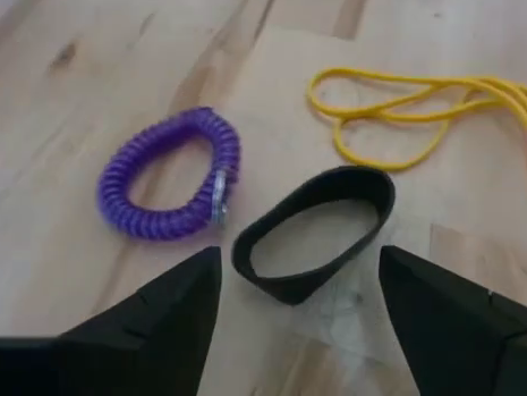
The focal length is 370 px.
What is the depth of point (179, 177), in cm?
13.8
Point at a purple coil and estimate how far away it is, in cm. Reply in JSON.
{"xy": [154, 225], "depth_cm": 12.0}
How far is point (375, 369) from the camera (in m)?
0.11
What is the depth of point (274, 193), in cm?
13.4
